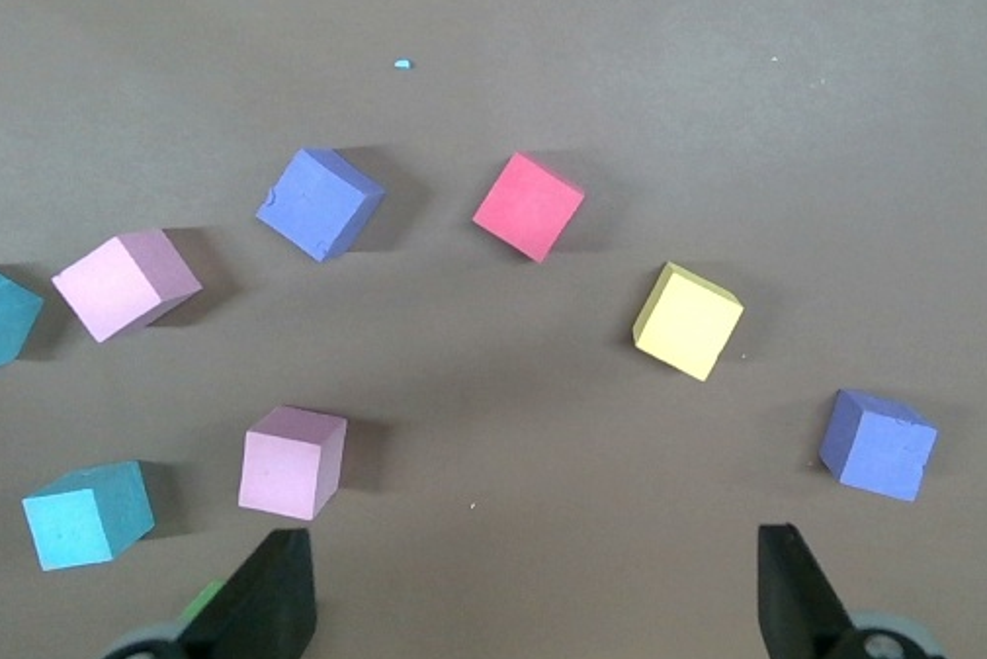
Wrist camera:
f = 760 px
[request] If the blue foam cube at x=323, y=200 were shoved to the left across the picture, would it head toward the middle or the edge?
[reply] the edge
[request] Suppose a calibration error shifted a marker from the red block at x=532, y=204 to the blue foam cube at x=323, y=200. In which direction is the shift, right or left?
[reply] left
